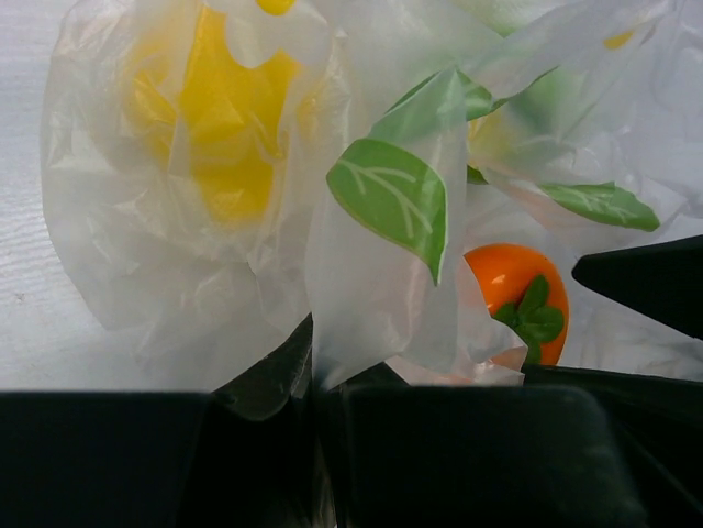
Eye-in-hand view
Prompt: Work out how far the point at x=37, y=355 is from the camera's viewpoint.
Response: around 17 cm

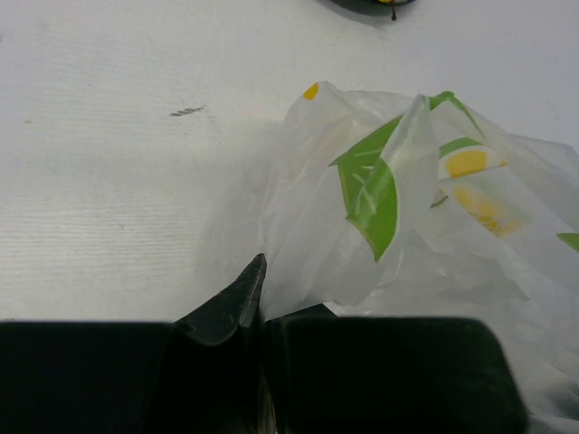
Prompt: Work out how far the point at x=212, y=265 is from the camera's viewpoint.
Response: around 26 cm

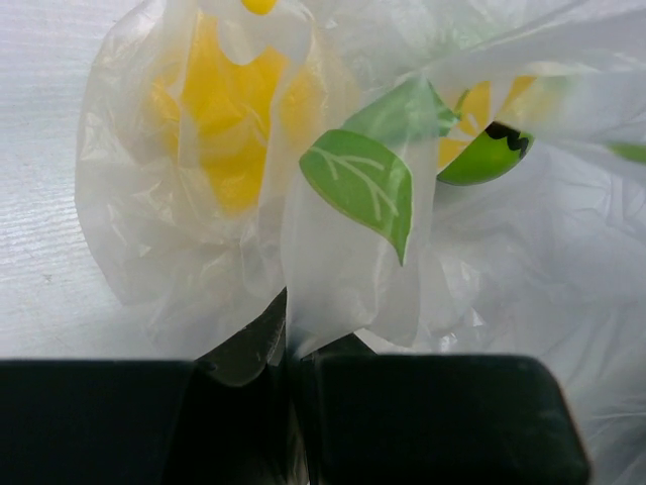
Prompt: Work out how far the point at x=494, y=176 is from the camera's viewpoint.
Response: around 22 cm

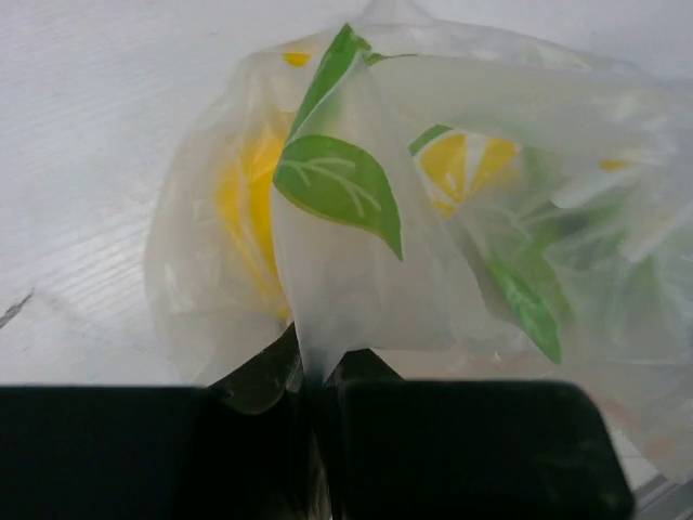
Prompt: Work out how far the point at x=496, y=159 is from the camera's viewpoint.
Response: around 26 cm

